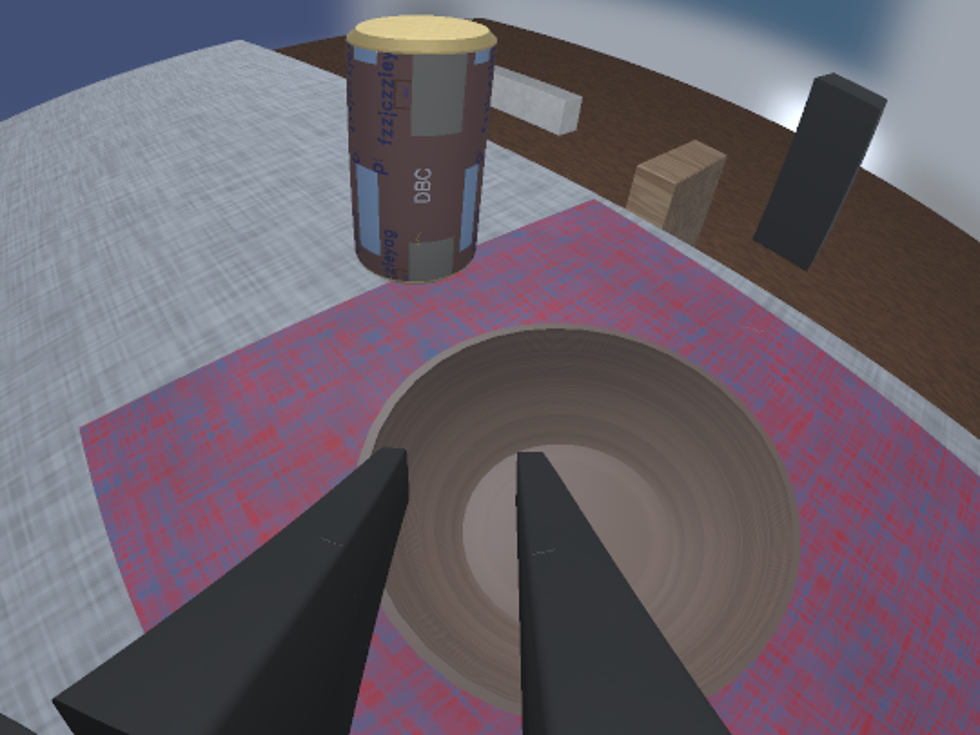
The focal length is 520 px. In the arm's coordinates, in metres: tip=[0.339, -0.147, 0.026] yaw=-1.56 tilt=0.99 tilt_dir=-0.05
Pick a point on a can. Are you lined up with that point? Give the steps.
Can: at (418, 142)
Spot straight below the gripper: (456, 535)
Error right in the image ~ -0.029 m
Error up in the image ~ 0.129 m
Image right, in the arm's axes = (cos(yaw), sin(yaw)) = (cos(-1.56), sin(-1.56)) = (0.011, -1.000)
Image up, in the arm's axes = (-sin(yaw), cos(yaw)) = (1.000, 0.011)
Move = error right * image right + error up * image up = -0.029 * (0.011, -1.000) + 0.129 * (1.000, 0.011) = (0.129, 0.030) m
Target = tip + move = (0.339, -0.147) + (0.129, 0.030) = (0.468, -0.117) m
Length of the move = sqrt(0.129**2 + 0.030**2) = 0.132 m
Lined up (within 0.02 m)? 0.132 >= 0.02, so no
